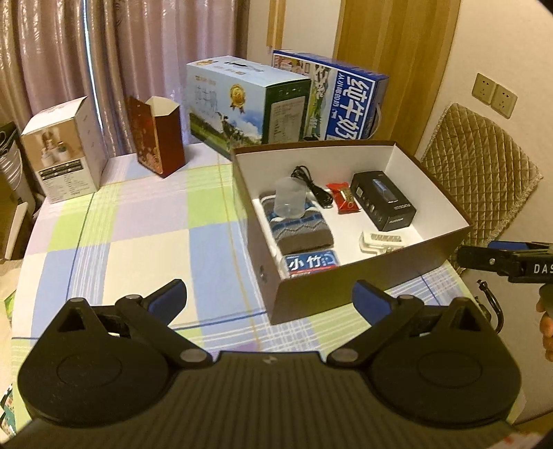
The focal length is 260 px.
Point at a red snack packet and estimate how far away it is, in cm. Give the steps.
Position in the image: (343, 201)
Edge pixels: (336, 182), (350, 213)
Span in pixels = sqrt((350 - 336)^2 + (213 - 182)^2) = 34 px
Actual span ≈ 6.7 cm
Depth = focal length * actual span / span in pixels = 260 * 6.7 / 34 = 51.2 cm
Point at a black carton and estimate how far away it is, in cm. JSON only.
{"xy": [383, 199], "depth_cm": 45.0}
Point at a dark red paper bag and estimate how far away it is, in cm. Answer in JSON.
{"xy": [157, 135], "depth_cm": 43.9}
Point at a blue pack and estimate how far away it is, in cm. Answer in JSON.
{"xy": [309, 264], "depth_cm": 35.9}
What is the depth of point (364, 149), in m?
0.47
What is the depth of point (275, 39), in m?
0.78
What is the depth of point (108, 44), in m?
0.84
